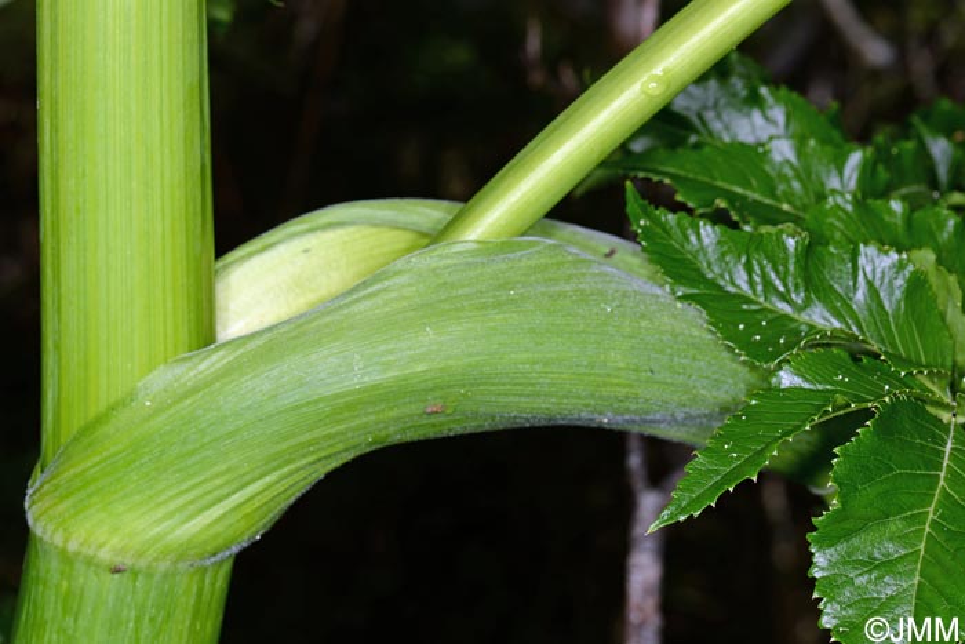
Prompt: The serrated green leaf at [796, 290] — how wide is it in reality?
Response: about 1.9 cm

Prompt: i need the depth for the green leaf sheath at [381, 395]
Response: about 22.5 cm

